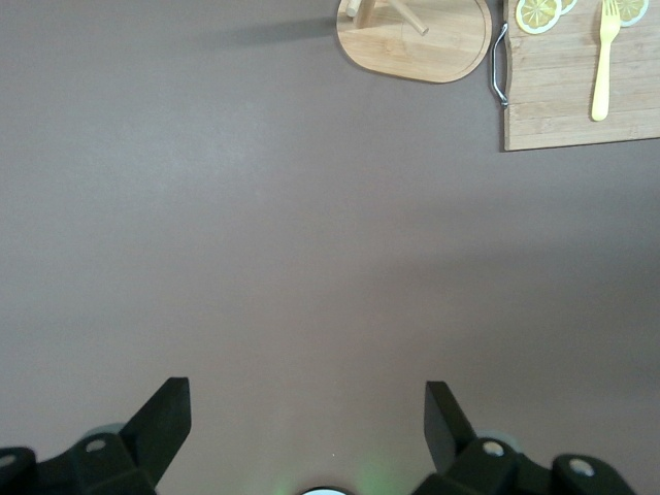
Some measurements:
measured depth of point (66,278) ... 62.4 cm
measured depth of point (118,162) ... 59.3 cm
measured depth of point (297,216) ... 61.5 cm
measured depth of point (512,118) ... 57.8 cm
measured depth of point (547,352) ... 66.7 cm
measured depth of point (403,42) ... 56.1 cm
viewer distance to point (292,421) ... 68.1 cm
